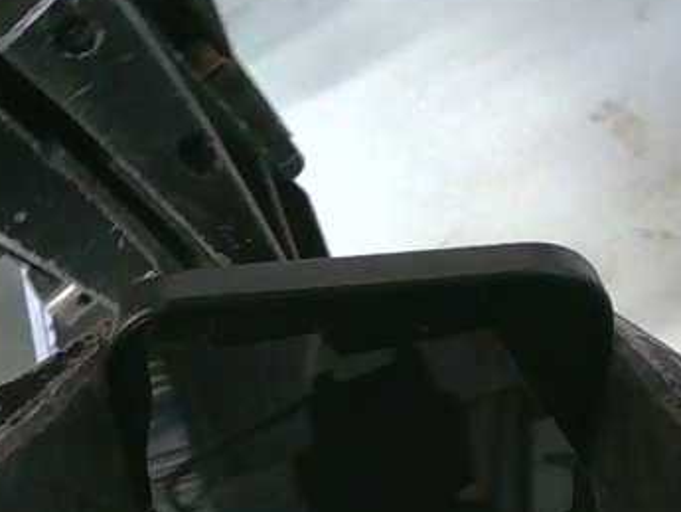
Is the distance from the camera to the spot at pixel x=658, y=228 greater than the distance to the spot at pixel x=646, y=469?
yes

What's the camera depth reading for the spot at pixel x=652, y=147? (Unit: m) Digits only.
0.394

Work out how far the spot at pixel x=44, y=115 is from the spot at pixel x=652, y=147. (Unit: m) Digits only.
0.310

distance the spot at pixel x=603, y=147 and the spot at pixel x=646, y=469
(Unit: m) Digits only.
0.314

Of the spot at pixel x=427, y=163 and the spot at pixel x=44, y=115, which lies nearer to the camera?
spot at pixel x=44, y=115

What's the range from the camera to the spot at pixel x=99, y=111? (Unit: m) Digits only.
0.158

